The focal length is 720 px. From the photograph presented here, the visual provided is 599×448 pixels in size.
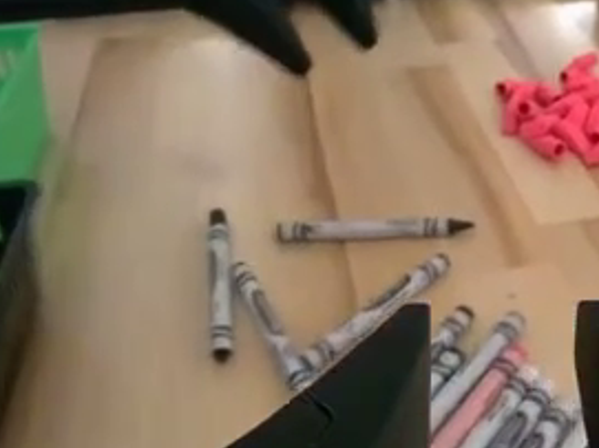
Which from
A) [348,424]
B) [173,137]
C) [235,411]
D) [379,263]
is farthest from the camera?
[173,137]

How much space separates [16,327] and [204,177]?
132 millimetres

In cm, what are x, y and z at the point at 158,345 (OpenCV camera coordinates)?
(-5.4, 4.8, 30.1)

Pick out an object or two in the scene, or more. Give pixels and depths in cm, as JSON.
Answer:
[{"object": "magenta crayons", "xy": [471, 411], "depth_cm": 25.0}]

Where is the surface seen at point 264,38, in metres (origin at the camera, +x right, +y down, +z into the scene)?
(-0.012, -0.068, 0.270)

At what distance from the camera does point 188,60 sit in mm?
501

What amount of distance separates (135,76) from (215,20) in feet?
0.734

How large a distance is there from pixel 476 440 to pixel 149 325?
142 mm

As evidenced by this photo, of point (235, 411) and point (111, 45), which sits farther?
point (111, 45)

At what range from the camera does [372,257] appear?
0.329 metres

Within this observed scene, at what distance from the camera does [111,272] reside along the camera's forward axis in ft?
1.115

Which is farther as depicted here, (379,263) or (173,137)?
(173,137)

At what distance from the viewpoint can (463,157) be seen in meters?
0.384

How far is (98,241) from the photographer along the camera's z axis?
0.358 meters

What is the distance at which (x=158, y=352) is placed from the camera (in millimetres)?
299

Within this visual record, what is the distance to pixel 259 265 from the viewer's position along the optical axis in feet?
1.095

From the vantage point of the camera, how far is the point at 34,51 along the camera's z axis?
1.327 ft

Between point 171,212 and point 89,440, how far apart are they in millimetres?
128
